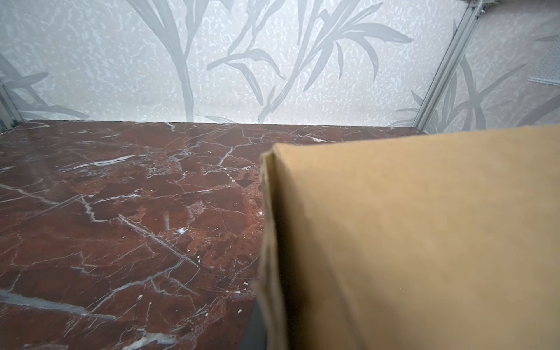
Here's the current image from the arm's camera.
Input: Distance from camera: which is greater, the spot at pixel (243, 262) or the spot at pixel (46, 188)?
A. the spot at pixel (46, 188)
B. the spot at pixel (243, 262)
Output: A
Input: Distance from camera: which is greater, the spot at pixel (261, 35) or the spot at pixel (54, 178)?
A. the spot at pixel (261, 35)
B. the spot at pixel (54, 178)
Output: A
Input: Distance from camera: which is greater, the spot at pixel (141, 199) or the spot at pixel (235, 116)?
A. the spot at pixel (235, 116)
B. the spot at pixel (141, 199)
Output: A
